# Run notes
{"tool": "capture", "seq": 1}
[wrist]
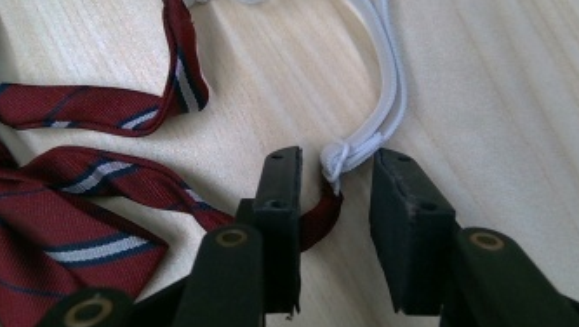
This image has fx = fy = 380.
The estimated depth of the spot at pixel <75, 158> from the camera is 114 mm.
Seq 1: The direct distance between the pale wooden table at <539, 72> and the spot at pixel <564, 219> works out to 44 mm.
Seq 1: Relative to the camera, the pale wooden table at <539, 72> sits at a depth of 109 mm.
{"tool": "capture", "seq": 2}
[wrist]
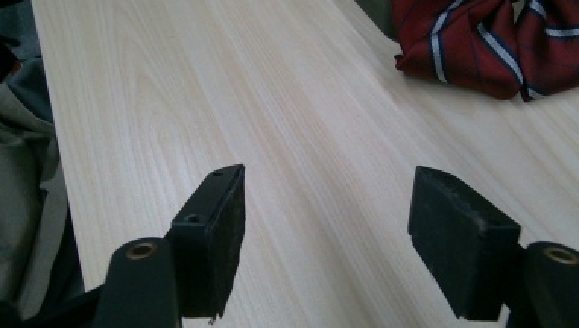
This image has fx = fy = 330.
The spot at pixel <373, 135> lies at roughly 190 mm from the camera.
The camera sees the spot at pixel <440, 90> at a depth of 194 mm.
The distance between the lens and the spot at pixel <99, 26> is 264 mm.
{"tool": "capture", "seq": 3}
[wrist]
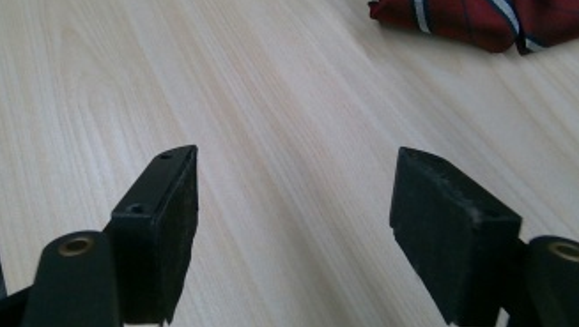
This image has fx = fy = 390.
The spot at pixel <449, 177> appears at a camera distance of 85 mm.
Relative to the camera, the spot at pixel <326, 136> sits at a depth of 184 mm.
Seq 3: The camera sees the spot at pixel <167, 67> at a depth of 201 mm.
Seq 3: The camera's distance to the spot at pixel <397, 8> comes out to 180 mm.
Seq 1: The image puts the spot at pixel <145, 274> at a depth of 111 mm.
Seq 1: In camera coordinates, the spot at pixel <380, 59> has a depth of 113 mm.
